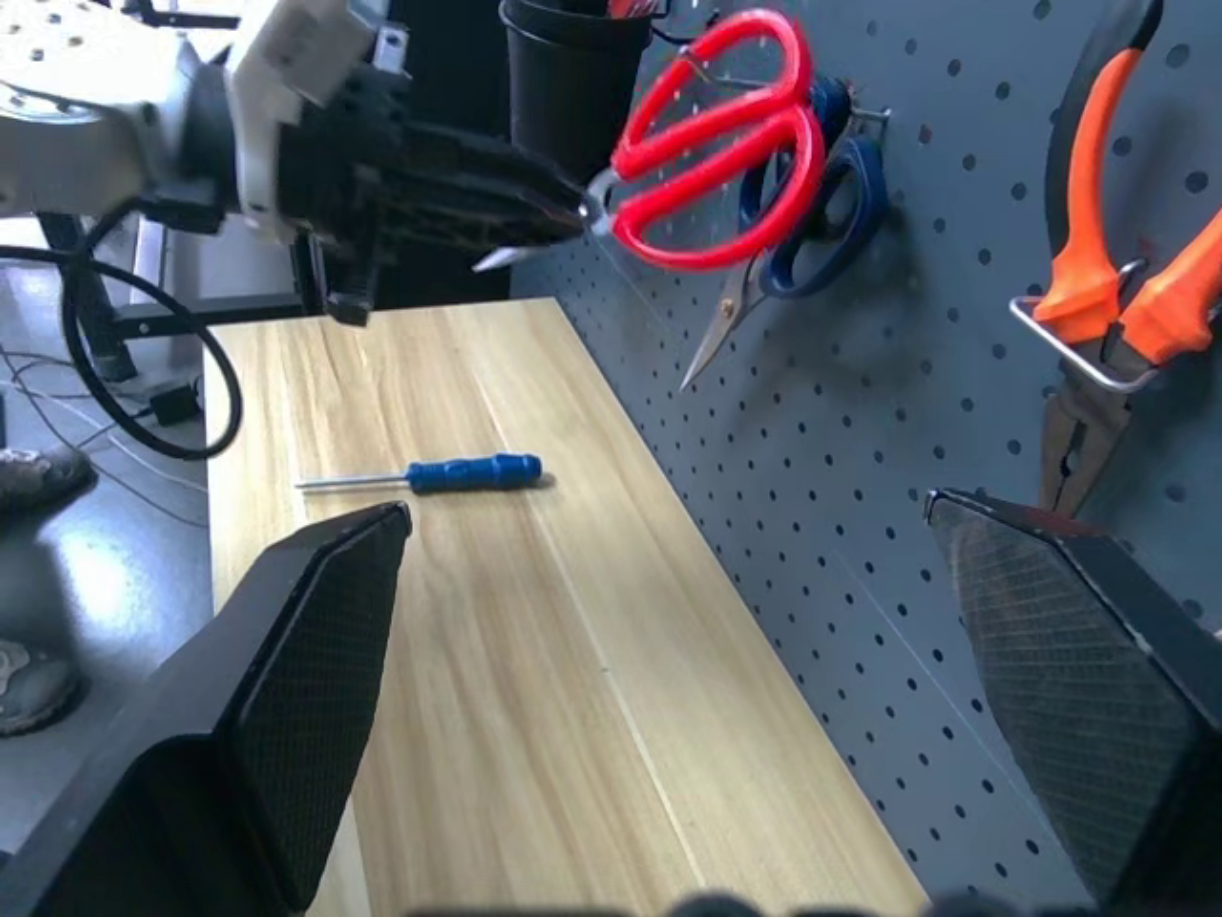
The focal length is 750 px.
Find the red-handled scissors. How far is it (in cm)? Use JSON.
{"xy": [770, 119], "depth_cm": 24.4}
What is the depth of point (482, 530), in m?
0.468
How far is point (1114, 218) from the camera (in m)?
0.216
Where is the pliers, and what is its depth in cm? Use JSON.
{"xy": [1114, 352], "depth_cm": 20.8}
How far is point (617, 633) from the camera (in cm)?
42.4
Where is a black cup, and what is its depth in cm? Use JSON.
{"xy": [575, 65], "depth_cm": 37.9}
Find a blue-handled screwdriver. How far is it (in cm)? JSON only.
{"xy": [499, 472], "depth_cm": 48.9}
